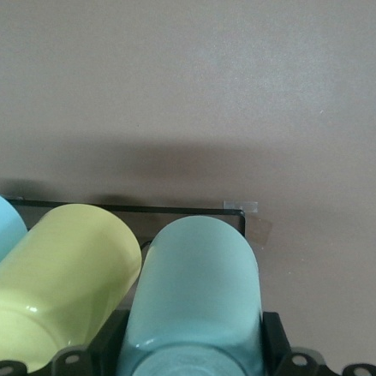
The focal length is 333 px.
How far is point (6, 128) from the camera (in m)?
0.279
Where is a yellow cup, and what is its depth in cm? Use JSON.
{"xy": [50, 288], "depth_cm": 15.6}
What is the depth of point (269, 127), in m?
0.278
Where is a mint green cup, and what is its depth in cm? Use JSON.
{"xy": [192, 317], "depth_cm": 11.8}
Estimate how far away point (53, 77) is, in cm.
26.7
